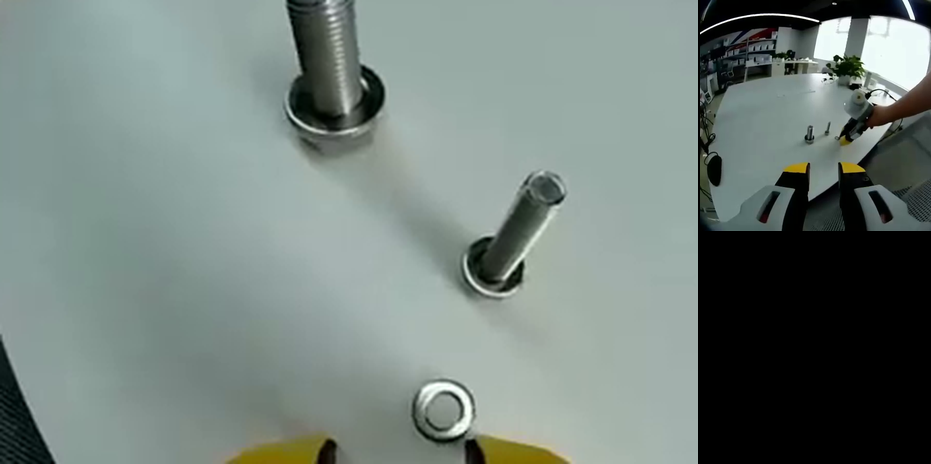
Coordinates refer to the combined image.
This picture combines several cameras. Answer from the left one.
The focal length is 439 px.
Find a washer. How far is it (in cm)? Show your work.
Pixel: (445, 409)
Endpoints: (411, 411), (474, 411)
Size in the image = 474 - 411 = 63 px
Actual size ≈ 1.9 cm
Distance from the camera = focal length × actual size / size in the image = 439 × 1.9 / 63 = 13.2 cm
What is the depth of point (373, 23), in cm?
18.9
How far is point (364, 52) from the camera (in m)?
0.18
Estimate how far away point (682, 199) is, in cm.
15.3
